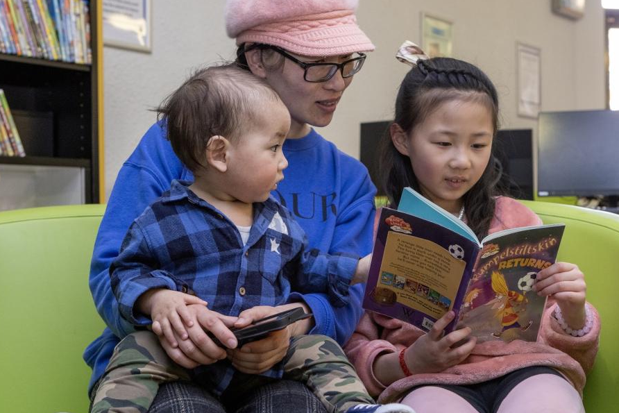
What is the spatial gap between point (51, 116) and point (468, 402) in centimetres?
200

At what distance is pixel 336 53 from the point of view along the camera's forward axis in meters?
1.44

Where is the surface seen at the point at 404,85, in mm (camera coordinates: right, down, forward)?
(186, -237, 1639)

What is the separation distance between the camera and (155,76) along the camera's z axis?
3.27m

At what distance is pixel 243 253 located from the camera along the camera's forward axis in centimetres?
124

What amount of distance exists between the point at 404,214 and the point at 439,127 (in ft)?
1.29

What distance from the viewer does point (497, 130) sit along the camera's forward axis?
161 cm

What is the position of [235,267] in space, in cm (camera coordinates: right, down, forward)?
(-11, 9, 124)

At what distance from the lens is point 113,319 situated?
1245 mm

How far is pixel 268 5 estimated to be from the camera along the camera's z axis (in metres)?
1.48

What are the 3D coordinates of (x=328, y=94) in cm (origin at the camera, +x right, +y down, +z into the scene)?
(3, -20, 148)

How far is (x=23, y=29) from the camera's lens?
258 cm

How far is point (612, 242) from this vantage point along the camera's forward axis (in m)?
1.50

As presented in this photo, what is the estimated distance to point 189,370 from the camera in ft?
3.84

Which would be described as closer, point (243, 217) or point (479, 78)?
point (243, 217)

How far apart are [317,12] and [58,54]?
1.41 m

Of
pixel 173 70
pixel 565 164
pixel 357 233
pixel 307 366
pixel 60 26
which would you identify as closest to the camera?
pixel 307 366

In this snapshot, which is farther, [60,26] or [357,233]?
[60,26]

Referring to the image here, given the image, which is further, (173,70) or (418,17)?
(418,17)

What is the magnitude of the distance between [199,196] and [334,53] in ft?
1.16

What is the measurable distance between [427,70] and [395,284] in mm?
519

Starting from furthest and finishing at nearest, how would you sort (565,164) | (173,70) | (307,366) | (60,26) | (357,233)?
(565,164) > (173,70) > (60,26) > (357,233) > (307,366)

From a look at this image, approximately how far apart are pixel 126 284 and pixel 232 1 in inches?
24.7
